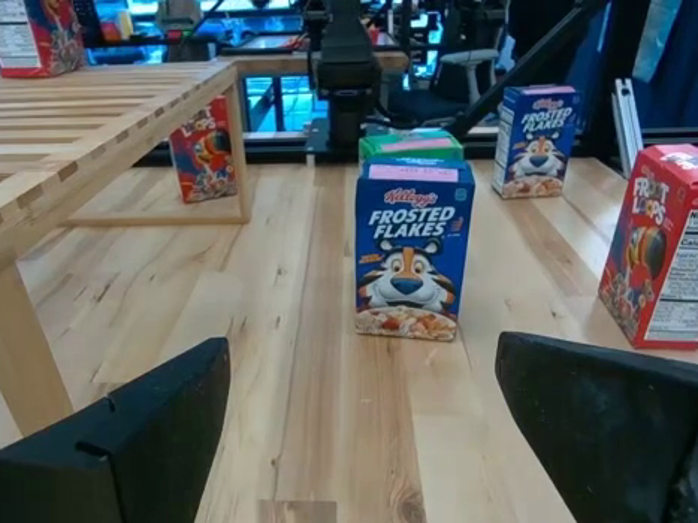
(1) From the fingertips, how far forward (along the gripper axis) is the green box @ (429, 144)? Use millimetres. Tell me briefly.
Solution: 279mm along the approach axis.
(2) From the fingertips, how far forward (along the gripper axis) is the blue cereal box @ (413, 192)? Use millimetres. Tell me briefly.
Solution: 217mm along the approach axis.
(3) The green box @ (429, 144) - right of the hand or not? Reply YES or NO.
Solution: YES
